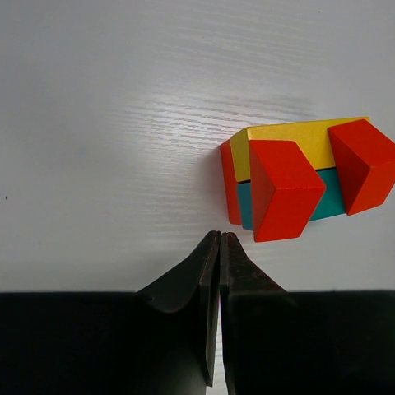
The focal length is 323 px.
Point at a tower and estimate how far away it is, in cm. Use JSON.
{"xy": [309, 181], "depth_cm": 13.8}
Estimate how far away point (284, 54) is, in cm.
21.3
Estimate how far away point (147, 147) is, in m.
0.183
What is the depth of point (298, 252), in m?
0.215
